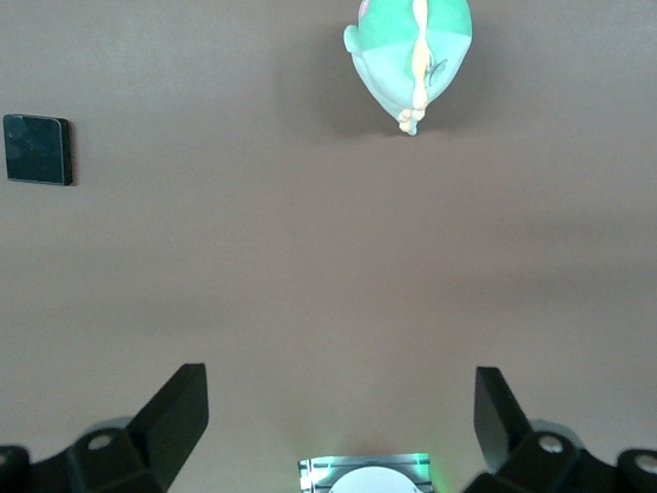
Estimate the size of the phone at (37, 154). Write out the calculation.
Real size ≈ 8.3 cm
Edge pixels: (37, 116), (37, 182)
Apparent size = 182 − 116 = 66 px
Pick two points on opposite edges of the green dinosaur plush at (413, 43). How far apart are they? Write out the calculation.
Real size ≈ 10.5 cm
Edge pixels: (359, 7), (456, 72)
Apparent size = √((456 − 359)² + (72 − 7)²) = 117 px
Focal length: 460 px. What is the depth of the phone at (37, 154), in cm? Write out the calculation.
Depth = focal length × real size ÷ apparent size = 460 × 8.3 ÷ 66 = 57.8 cm
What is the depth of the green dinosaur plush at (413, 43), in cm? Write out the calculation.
Depth = focal length × real size ÷ apparent size = 460 × 10.5 ÷ 117 = 41.3 cm
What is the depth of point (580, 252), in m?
0.607
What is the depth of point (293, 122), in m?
0.573
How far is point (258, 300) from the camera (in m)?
0.623
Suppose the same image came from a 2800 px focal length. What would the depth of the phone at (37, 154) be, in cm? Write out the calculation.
Depth = focal length × real size ÷ apparent size = 2800 × 8.3 ÷ 66 = 352.1 cm
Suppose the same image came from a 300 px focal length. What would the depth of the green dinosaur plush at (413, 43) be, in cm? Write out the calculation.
Depth = focal length × real size ÷ apparent size = 300 × 10.5 ÷ 117 = 26.9 cm
